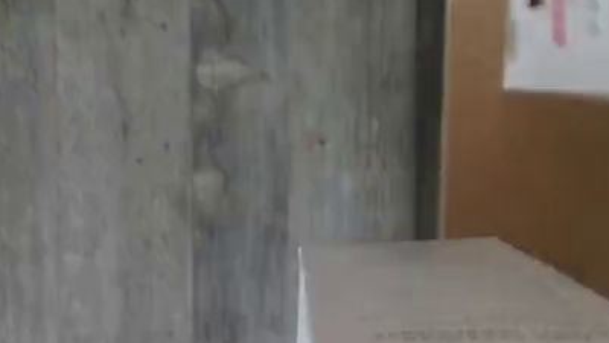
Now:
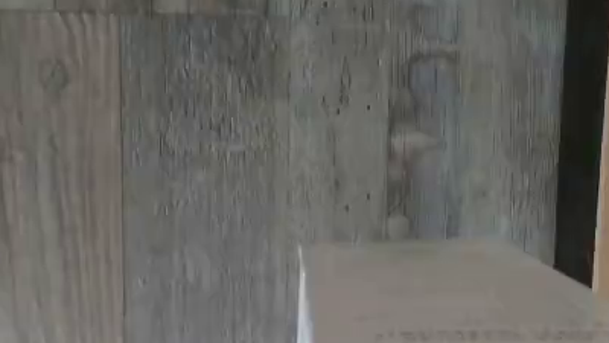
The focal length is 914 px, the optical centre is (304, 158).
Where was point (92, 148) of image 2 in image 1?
out of view
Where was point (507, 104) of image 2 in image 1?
[348, 22]
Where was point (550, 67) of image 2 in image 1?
out of view
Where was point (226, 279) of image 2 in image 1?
out of view
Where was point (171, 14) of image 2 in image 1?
out of view
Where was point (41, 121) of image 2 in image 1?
out of view
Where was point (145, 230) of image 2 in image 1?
out of view
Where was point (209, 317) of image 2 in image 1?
out of view
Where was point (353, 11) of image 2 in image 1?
out of view
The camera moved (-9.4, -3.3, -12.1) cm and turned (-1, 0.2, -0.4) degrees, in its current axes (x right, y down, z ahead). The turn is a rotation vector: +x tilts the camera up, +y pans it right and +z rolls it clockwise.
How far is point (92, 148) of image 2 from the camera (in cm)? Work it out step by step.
Match in image 1: out of view, so can't triangulate
Estimated depth ~ 48.6 cm
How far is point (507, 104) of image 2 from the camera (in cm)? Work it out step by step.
Match in image 1: (348, 22)
Lens distortion: small
Without the rotation = (348, 22) rotated by (1, -0.2, 0.4) degrees = (346, 6)
Shift in x = 346 - 507 = -161 px
Pixels from centre = 346 - 304 = 42 px
Depth = (focal length * move right - pixels from centre * move ahead) / shift = (914 * (-9.4) - 42 * (-12.1)) / (-161) = (-8591.6 - (-508.2)) / (-161) = -8083.4 / (-161) = 50.2 cm
